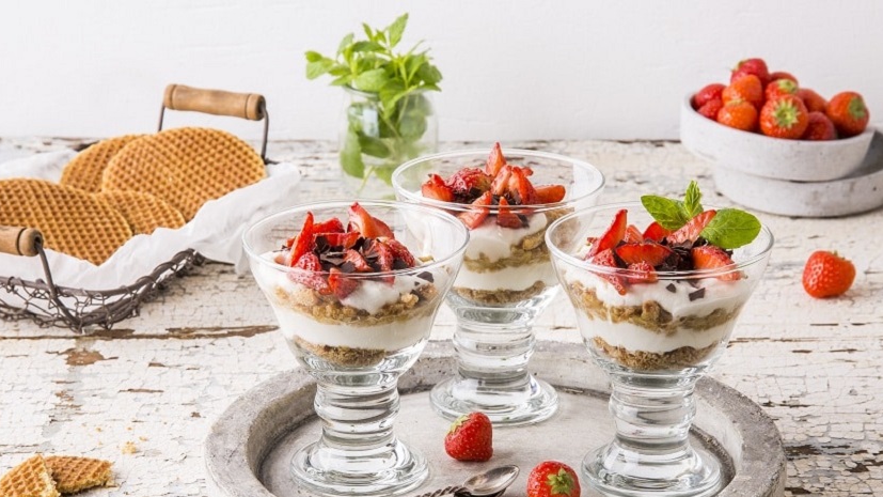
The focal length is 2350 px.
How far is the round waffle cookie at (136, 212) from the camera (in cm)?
145.5
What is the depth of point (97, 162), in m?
1.524
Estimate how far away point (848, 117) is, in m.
1.562
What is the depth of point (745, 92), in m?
1.566
